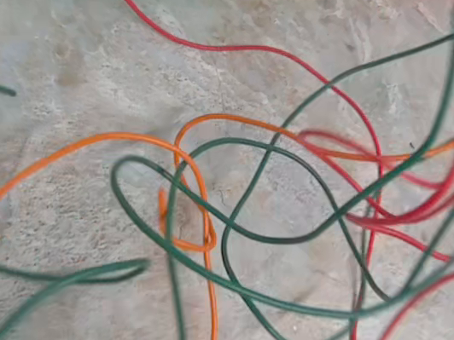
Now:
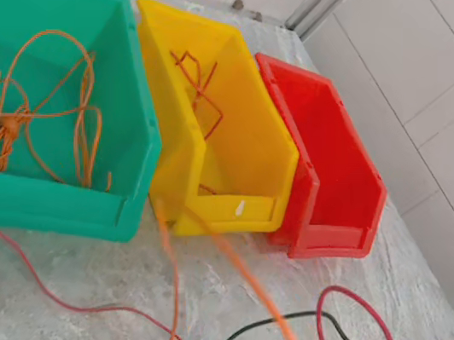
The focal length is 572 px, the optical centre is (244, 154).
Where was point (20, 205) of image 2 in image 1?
out of view
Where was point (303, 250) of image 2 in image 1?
out of view
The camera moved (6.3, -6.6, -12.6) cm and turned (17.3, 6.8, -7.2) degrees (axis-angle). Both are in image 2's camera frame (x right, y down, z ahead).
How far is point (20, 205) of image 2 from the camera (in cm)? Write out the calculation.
Match in image 1: out of view, so can't triangulate
Estimated depth ≈ 33.3 cm
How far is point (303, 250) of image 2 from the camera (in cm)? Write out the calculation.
Match in image 1: out of view, so can't triangulate
Estimated depth ≈ 49.5 cm
